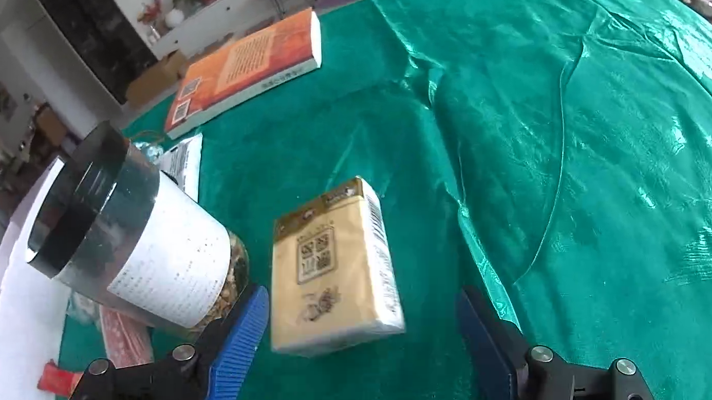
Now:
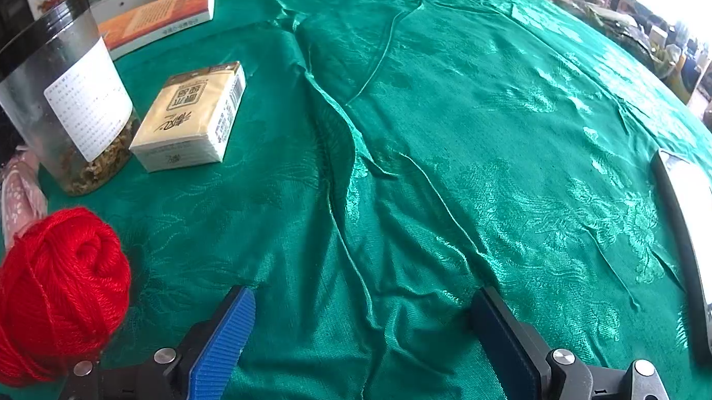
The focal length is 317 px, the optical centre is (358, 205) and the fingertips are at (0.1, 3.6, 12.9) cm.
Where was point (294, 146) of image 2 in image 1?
[444, 362]
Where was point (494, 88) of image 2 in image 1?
[687, 232]
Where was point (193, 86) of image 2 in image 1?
[317, 236]
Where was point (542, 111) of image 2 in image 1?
out of view
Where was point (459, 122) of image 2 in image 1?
[644, 315]
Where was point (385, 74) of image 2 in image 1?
[564, 216]
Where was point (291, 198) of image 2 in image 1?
out of view
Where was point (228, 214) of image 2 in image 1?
out of view
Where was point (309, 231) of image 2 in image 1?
out of view
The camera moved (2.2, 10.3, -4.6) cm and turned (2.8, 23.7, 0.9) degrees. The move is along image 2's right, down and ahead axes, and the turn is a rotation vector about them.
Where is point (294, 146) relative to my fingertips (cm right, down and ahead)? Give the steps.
Same point in image 1: (444, 362)
Lens distortion: significant, but it mostly cancels in the depth
Without the rotation = (444, 362) rotated by (-2.8, -23.7, -0.9) degrees = (314, 377)
Parallax in y = 377 - 146 = 231 px
Pixels from centre = 377 - 205 = 172 px
Depth = (focal length × move down - pixels from centre × move ahead) / parallax = (317 × 10.3 - 172 × (-4.6)) / 231 = (3265.1 - (-791.2)) / 231 = 4056.3 / 231 = 17.6 cm
Right of the camera ≈ -3.7 cm
Down from the camera ≈ -3.4 cm
From the fingertips = (right, down, depth) - fingertips = (-3.7, -3.4, 17.6) - (0.1, 3.6, 12.9) = (-3.8, -7.0, 4.7) cm
Between the fingers? no
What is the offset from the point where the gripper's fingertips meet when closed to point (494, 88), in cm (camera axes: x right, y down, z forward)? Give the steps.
Same point in image 1: (687, 232)
Lens distortion: too large to triangulate
Estimated depth ≈ 20.2 cm
Right of the camera ≈ 9.8 cm
Down from the camera ≈ -8.5 cm
From the fingertips = (right, down, depth) - fingertips = (9.8, -8.5, 20.2) - (0.1, 3.6, 12.9) = (9.7, -12.1, 7.3) cm
Between the fingers? no
